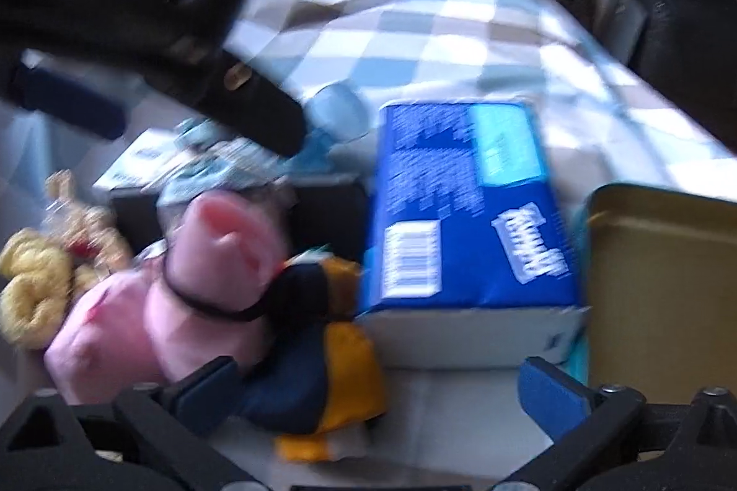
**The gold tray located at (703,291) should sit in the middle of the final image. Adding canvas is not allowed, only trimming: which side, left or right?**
left

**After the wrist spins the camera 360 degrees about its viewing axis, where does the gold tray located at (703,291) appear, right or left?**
right

